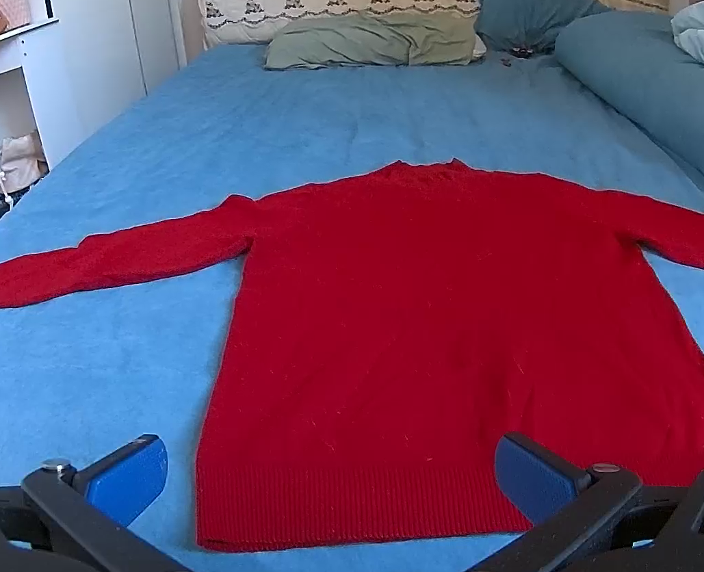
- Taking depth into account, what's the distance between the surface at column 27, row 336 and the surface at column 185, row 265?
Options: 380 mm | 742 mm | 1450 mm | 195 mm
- 195 mm
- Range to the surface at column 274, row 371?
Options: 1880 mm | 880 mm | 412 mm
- 412 mm
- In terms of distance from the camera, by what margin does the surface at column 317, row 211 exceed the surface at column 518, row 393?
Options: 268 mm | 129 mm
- 268 mm
